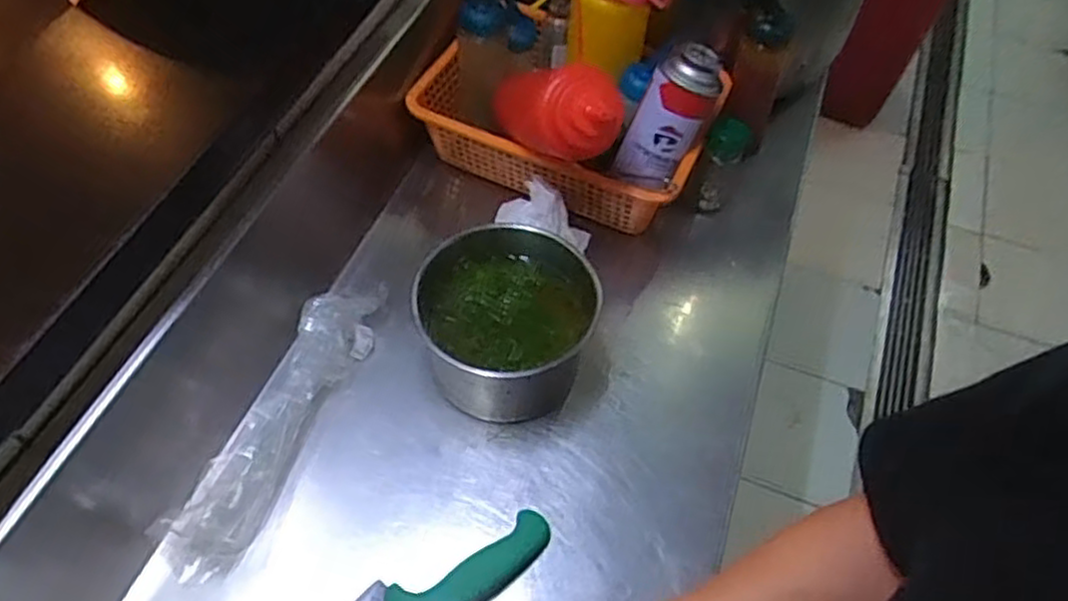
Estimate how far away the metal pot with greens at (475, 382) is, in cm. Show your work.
Edge pixels: (506, 223), (506, 423)
Real size: about 18.2 cm
Size in the image = 423 - 223 = 200 px
Focal length: about 730 px
Distance = focal length * real size / size in the image = 730 * 18.2 / 200 = 66.4 cm
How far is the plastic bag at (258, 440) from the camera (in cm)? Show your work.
Edge pixels: (377, 292), (181, 580)
Real size: about 30.2 cm
Size in the image = sqrt((377 - 181)^2 + (580 - 292)^2) = 348 px
Distance = focal length * real size / size in the image = 730 * 30.2 / 348 = 63.4 cm
